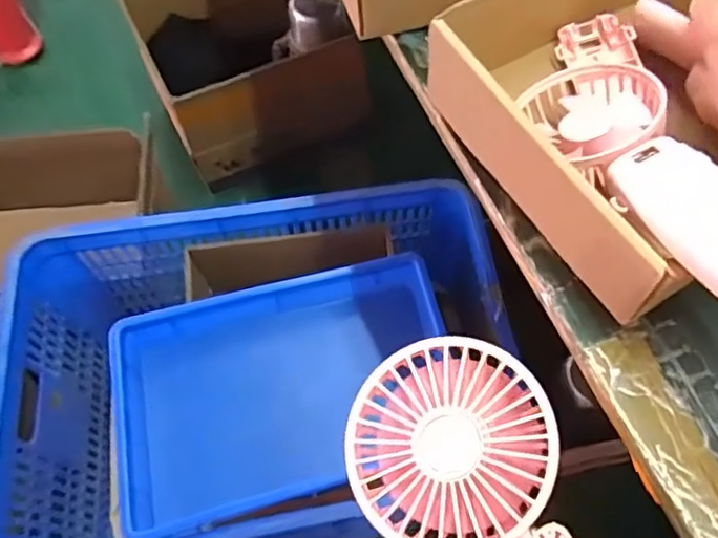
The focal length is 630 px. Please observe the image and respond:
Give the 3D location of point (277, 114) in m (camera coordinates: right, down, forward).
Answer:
(-0.134, -0.269, 1.126)

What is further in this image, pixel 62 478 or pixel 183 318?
pixel 62 478

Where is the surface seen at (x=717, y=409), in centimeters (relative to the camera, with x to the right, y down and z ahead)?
(19.0, 7.4, 31.4)

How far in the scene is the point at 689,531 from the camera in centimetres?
29.2

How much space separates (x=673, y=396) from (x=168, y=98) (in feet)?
3.010

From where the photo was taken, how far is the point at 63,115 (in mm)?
1376

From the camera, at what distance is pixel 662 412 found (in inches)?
12.45

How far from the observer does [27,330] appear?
82.9 cm

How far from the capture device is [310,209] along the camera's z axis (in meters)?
0.878

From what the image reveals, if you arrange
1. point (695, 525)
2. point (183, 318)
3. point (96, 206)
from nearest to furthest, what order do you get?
point (695, 525) → point (183, 318) → point (96, 206)

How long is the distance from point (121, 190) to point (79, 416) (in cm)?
41.7

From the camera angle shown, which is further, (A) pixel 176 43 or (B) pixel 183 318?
(A) pixel 176 43

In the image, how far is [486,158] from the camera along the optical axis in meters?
0.385

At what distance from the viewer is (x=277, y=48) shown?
3.663 ft

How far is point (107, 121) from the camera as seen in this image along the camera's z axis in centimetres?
139.8

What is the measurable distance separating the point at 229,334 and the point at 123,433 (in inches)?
5.89

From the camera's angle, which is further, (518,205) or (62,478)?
(62,478)

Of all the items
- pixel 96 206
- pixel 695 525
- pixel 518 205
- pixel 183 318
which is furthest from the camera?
pixel 96 206

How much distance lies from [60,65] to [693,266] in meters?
1.393

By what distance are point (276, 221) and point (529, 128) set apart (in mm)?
589

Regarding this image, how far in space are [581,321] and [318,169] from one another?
0.924 metres

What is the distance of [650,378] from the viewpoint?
1.069 feet

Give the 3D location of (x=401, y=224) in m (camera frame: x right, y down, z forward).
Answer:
(0.064, -0.063, 0.890)
